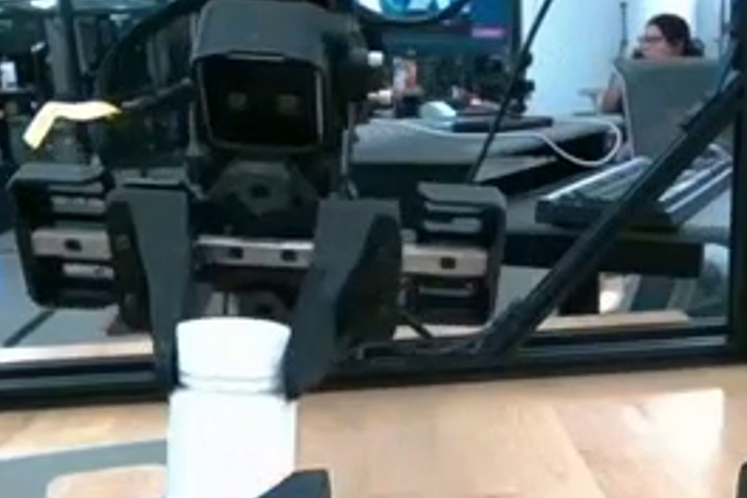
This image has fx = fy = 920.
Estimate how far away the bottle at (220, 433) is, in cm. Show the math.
Real span ≈ 3.9 cm
Edge pixels: (167, 431), (295, 436)
Span in pixels = √((295 - 167)² + (436 - 431)²) = 128 px
Depth = focal length · real span / span in pixels = 920 · 3.9 / 128 = 28.0 cm
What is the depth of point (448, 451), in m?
0.61
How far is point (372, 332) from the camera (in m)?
0.34
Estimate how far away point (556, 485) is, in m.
0.56
